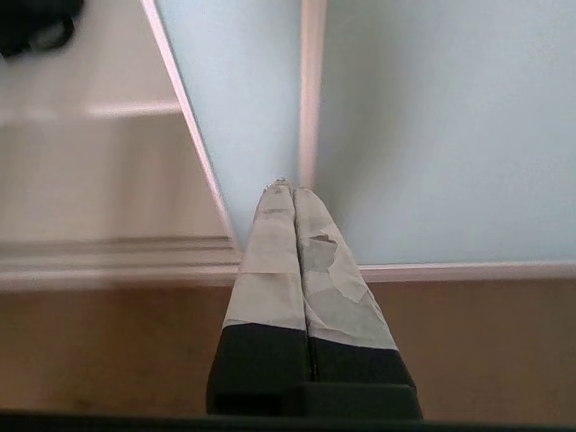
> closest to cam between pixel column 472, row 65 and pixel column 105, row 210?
pixel column 472, row 65
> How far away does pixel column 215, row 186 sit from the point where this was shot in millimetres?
634
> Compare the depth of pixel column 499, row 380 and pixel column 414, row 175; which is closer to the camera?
pixel column 414, row 175
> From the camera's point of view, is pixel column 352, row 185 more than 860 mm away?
no
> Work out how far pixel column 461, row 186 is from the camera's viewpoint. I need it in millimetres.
618
